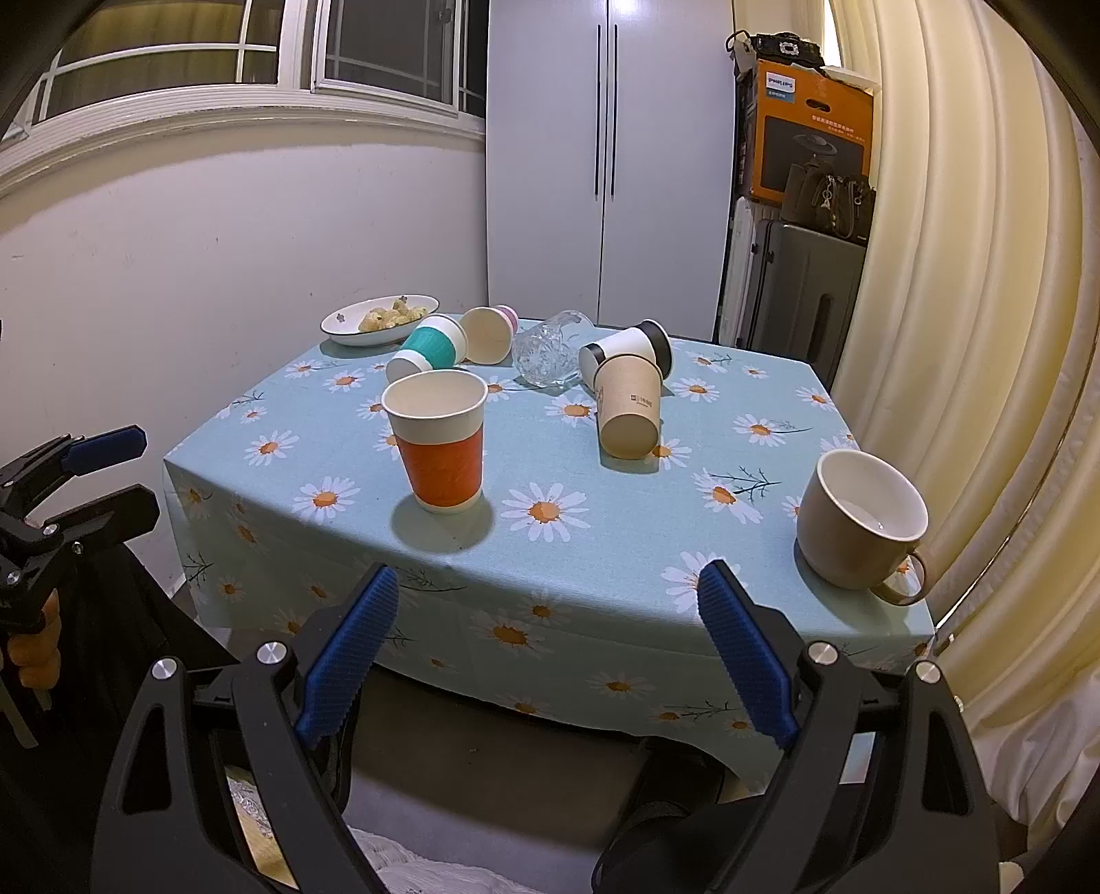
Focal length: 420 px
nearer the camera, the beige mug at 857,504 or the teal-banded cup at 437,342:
the beige mug
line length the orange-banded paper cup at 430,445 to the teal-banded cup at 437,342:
23 centimeters
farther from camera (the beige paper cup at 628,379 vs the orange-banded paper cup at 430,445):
the beige paper cup
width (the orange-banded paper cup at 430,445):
6 centimeters
